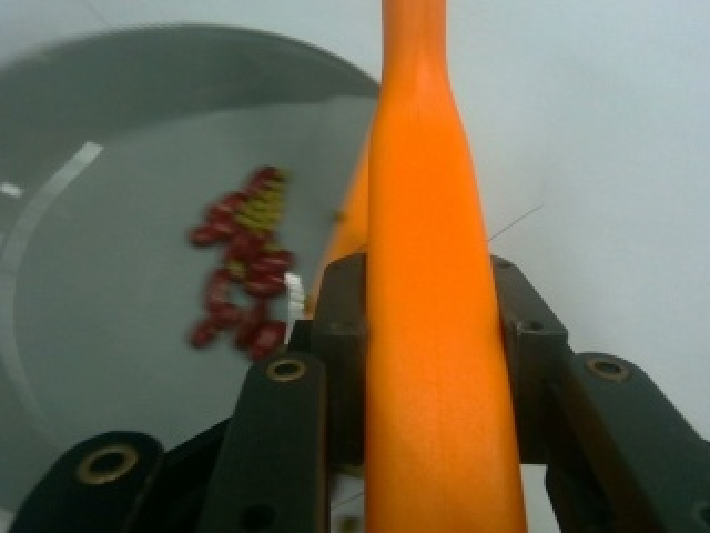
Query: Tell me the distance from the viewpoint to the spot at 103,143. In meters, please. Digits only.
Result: 0.210
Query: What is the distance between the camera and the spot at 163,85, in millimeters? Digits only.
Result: 208
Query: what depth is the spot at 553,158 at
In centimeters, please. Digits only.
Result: 18.9
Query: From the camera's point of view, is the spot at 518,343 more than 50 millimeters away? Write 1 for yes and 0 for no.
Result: 1
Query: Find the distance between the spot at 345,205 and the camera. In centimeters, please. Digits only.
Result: 18.1
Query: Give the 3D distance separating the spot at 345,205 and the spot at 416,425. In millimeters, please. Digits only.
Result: 120
